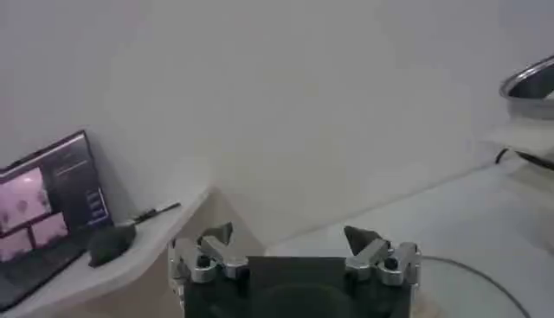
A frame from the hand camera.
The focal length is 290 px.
> Please compute the straight-line distance between the black mouse at [111, 244] and the laptop at [48, 202].
Just about 15.8 in.
> How far should the jaws open to grab the black mouse at [111, 244]?
Around 3.1 in, I'd say.
> What's the distance to the black mouse at [111, 244] from the camera position?
17.3 in from the camera.
